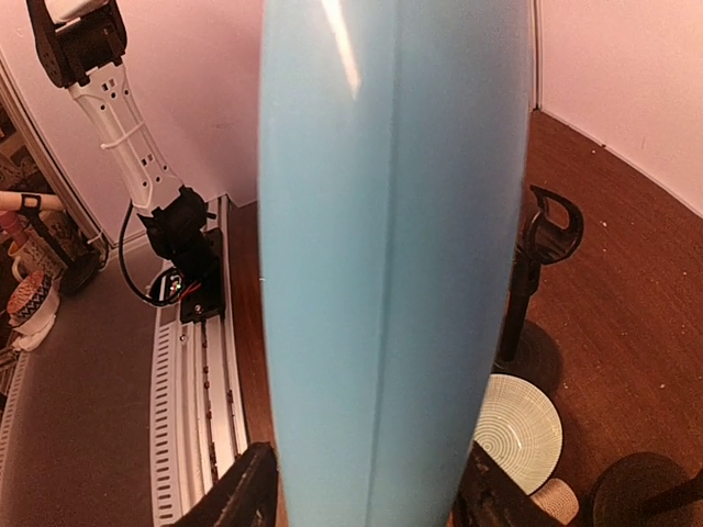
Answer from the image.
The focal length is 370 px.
camera-nearest of the surface at column 399, row 89 and the surface at column 84, row 125 ... the surface at column 399, row 89
camera-nearest of the surface at column 452, row 502 and the surface at column 657, row 135 ... the surface at column 452, row 502
camera-nearest of the surface at column 222, row 57 and the surface at column 380, row 235 ... the surface at column 380, row 235
3D distance between the surface at column 452, row 502 and the surface at column 222, row 57 ... 67.7 centimeters
range to the surface at column 618, row 201 ... 47.4 centimeters
dist the surface at column 399, row 89 to the surface at column 657, row 135 ... 69.5 centimeters
estimated 3D distance, the surface at column 84, row 125 to the surface at column 618, row 201 ... 91.8 centimeters
